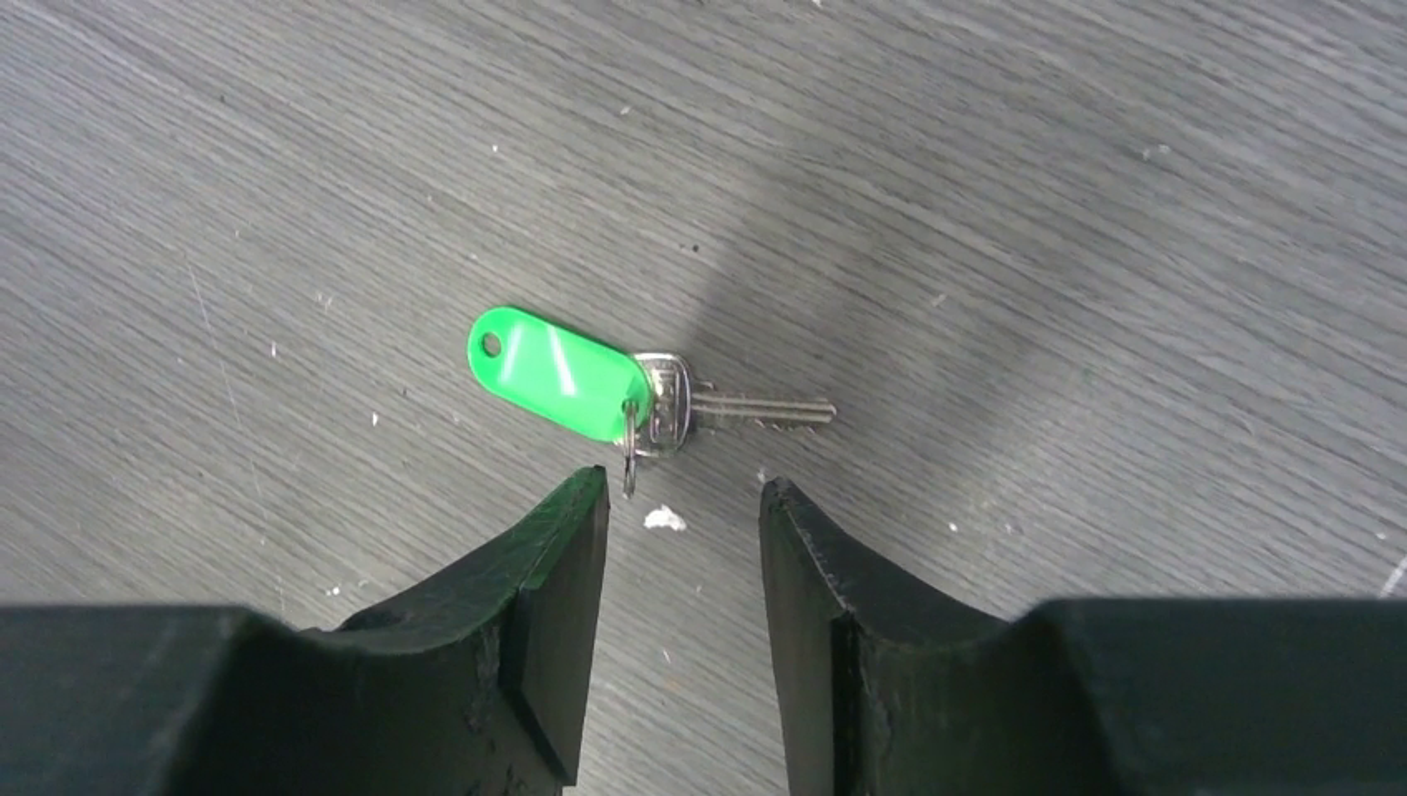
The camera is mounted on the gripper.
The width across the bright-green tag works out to 22 millimeters.
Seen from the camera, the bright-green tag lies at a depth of 172 millimeters.
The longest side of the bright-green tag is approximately 49 millimeters.
